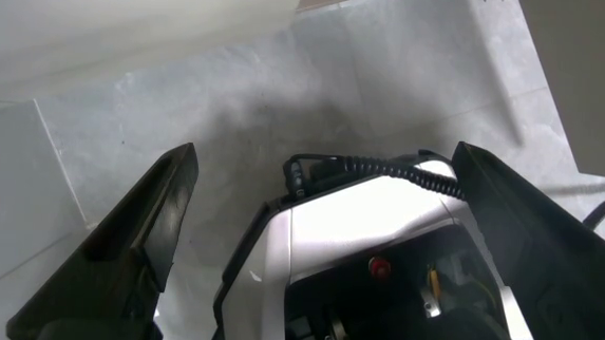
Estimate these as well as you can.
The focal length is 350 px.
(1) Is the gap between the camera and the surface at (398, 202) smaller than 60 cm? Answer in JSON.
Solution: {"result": true}
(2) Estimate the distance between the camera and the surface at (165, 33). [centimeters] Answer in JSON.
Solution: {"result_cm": 39.2}
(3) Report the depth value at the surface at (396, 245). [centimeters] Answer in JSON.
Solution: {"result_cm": 45.7}
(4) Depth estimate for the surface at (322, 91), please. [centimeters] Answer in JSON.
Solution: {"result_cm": 64.6}
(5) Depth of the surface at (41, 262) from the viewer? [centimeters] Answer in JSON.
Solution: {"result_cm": 48.4}
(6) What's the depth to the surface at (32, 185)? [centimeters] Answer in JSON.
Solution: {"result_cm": 50.6}
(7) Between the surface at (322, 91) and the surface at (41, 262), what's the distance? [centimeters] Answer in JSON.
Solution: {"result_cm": 52.2}
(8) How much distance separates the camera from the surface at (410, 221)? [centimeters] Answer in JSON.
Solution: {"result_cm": 45.0}
